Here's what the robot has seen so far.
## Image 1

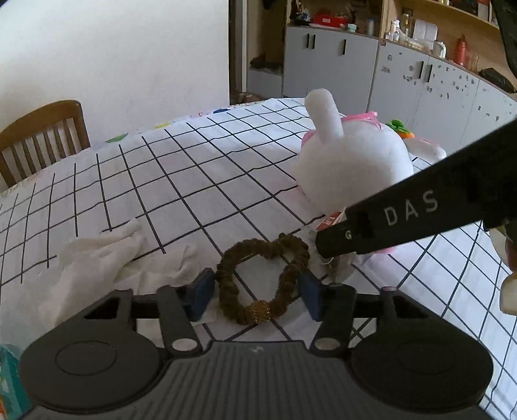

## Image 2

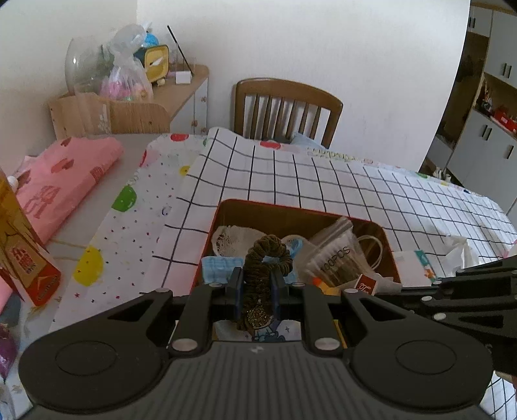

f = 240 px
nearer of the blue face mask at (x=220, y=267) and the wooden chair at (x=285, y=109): the blue face mask
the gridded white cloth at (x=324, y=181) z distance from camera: 411 mm
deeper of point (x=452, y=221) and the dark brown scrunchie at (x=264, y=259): point (x=452, y=221)
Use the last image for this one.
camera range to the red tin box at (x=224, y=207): 243 mm
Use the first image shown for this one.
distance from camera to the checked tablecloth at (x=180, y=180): 254 mm
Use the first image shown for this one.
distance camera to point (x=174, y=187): 246 mm
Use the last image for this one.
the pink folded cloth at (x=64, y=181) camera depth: 301 mm
